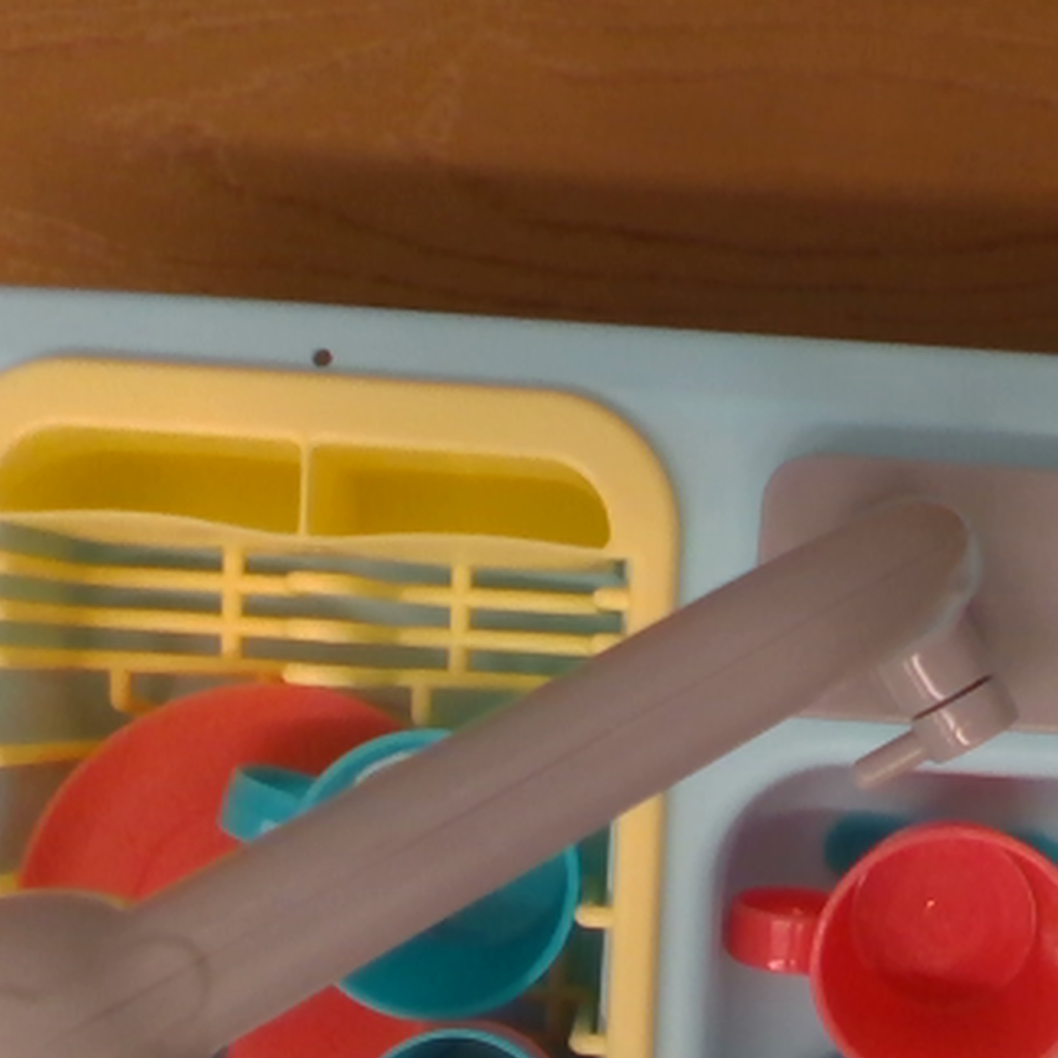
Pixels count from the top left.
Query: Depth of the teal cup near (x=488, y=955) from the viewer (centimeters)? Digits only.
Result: 40.0
